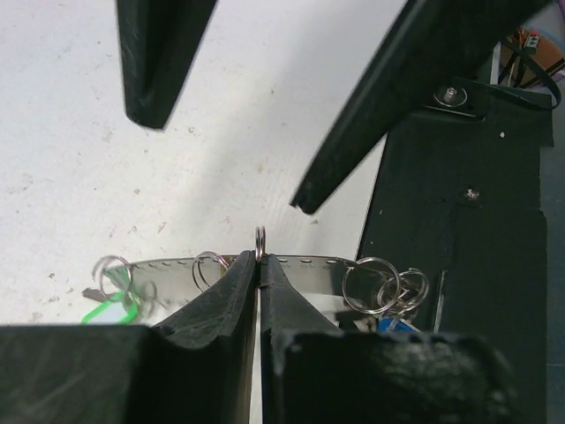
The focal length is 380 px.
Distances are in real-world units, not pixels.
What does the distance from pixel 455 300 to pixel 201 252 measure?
0.190m

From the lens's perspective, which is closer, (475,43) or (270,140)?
(475,43)

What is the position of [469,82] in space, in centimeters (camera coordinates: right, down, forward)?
(17.4, -12.1, 36.0)

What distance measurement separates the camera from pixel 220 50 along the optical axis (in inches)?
16.29

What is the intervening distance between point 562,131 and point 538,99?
0.125 ft

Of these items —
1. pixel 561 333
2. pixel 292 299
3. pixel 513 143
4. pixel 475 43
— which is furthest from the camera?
pixel 513 143

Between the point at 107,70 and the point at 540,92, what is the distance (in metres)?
0.437

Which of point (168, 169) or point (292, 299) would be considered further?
point (168, 169)

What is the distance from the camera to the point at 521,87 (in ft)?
1.227

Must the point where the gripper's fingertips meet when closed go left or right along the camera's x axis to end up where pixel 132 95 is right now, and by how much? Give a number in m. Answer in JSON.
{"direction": "left", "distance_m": 0.032}

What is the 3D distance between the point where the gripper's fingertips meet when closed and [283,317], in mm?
67

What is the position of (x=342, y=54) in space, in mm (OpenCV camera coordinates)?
(63, -165, 402)

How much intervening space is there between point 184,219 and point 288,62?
203mm

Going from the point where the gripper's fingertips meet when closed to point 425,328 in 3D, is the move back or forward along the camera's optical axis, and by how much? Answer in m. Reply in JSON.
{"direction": "forward", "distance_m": 0.113}

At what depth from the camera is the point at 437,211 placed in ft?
1.003

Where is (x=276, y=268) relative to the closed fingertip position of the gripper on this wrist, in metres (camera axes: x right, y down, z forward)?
(0.007, -0.001, -0.027)

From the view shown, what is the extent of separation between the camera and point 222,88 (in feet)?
1.264

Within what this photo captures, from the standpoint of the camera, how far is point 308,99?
373 millimetres

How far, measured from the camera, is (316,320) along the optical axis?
82mm

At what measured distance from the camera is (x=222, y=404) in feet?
0.212

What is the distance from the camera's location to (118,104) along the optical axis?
38.0 centimetres

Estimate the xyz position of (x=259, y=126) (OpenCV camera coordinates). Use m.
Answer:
(-0.021, -0.080, 0.359)

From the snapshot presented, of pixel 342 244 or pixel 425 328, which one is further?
pixel 342 244

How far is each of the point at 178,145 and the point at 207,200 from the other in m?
0.069

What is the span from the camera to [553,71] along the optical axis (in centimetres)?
37.8

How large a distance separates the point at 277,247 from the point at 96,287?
14.2cm

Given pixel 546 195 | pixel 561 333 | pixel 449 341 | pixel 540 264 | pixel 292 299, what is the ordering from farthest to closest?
pixel 546 195 > pixel 540 264 > pixel 561 333 > pixel 292 299 > pixel 449 341
